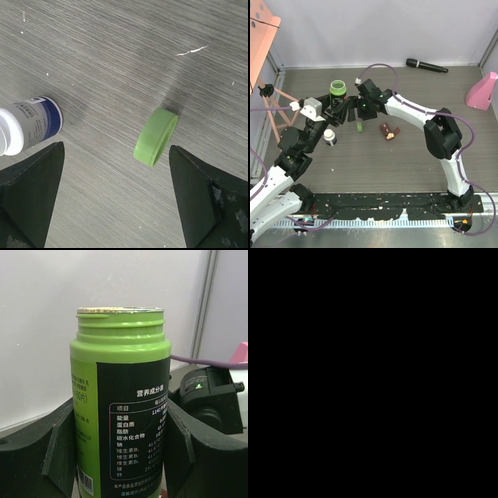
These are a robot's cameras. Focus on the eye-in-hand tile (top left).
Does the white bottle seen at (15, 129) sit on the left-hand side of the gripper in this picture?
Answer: Yes.
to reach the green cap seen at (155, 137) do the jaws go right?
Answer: Yes.
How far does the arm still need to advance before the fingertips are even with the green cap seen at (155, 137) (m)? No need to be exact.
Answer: 0.02 m ahead.
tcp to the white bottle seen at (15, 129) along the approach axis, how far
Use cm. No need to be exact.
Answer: It's 5 cm.
